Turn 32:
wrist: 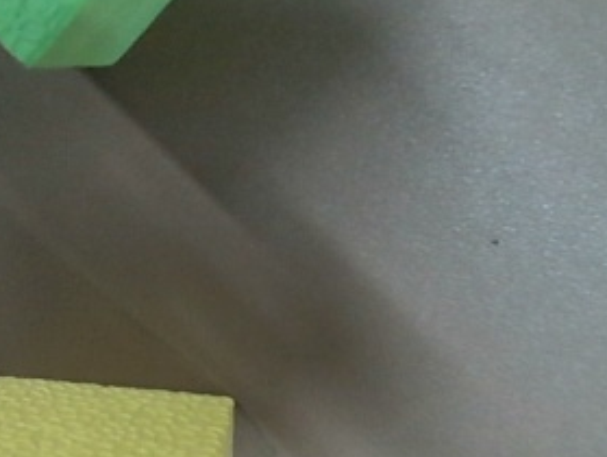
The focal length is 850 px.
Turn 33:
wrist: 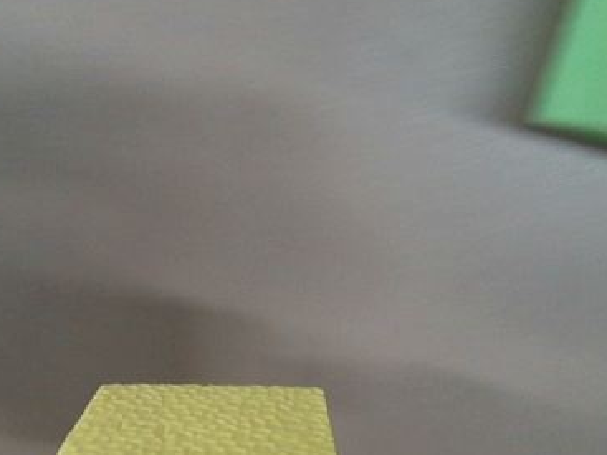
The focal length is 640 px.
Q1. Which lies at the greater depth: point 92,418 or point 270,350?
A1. Point 270,350, it's more distant.

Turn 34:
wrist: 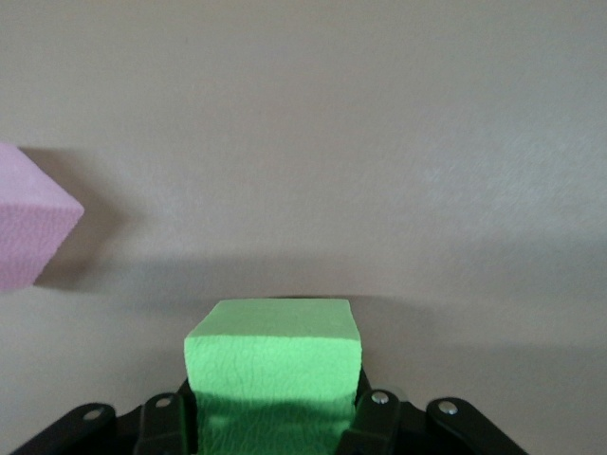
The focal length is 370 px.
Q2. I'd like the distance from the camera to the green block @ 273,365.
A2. 116 mm from the camera.

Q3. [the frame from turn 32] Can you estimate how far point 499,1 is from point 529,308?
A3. I get 65 mm.

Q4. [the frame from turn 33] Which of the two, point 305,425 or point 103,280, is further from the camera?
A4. Probably point 103,280.

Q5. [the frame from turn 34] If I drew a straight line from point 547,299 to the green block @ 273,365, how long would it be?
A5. ~149 mm

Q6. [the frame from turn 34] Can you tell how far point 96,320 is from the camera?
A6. 216 mm, roughly.

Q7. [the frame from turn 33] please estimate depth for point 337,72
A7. It's roughly 225 mm from the lens.

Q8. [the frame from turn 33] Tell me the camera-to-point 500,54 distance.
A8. About 225 mm from the camera.

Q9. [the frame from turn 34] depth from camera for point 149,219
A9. The camera is 211 mm from point 149,219.

